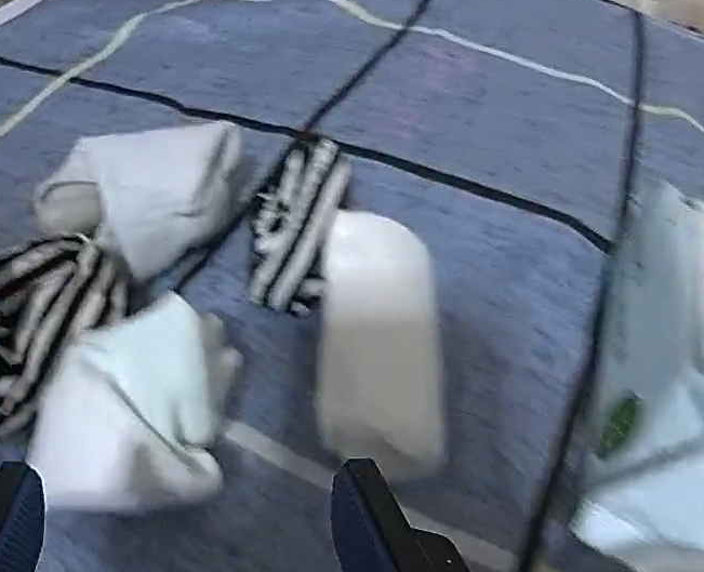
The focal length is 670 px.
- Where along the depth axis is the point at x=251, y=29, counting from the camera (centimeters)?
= 37.6
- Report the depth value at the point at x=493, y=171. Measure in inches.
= 11.6
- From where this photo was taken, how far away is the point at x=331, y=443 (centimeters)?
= 18.8
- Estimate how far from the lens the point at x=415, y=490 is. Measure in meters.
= 0.193
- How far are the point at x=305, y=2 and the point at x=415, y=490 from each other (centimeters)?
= 32.6
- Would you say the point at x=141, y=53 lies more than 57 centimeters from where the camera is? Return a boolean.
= false
